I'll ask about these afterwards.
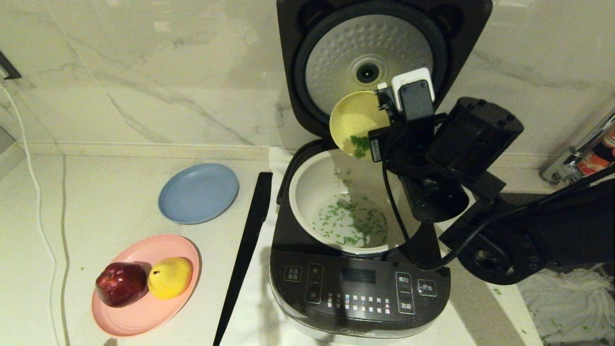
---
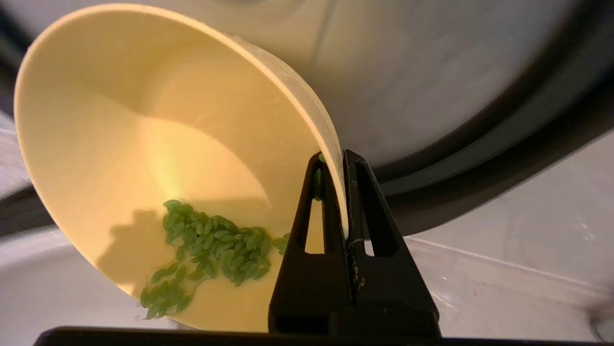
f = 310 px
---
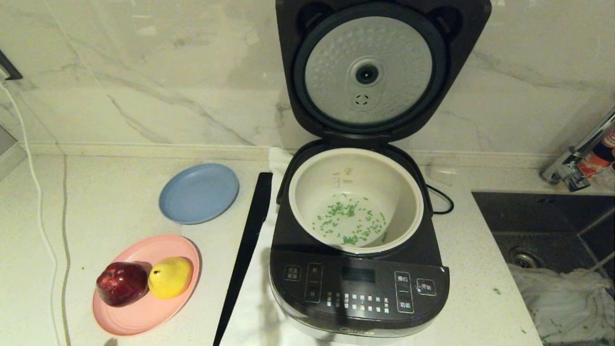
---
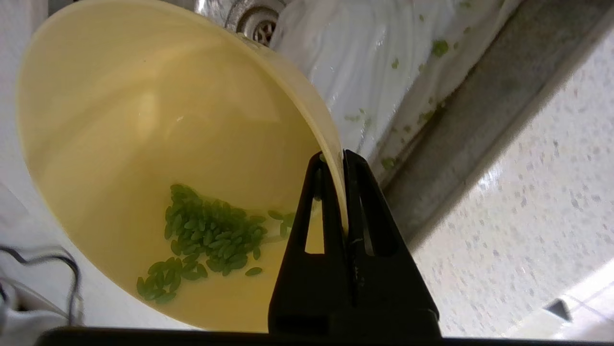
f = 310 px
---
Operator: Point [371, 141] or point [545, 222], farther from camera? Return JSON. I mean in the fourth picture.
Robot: {"value": "point [371, 141]"}
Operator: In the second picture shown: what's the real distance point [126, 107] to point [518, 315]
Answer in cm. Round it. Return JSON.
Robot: {"value_cm": 53}
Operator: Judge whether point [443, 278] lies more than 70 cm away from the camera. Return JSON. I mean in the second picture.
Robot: {"value": false}
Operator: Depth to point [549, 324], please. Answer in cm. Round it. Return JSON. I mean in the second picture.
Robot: {"value_cm": 43}
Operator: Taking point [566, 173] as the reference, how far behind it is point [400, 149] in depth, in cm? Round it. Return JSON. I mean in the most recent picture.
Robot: {"value_cm": 23}
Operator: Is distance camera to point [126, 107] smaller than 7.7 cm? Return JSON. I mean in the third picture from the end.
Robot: {"value": false}
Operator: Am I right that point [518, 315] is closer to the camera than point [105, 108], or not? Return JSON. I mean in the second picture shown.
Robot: {"value": false}
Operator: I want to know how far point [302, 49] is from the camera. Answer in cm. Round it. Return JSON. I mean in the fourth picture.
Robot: {"value_cm": 40}
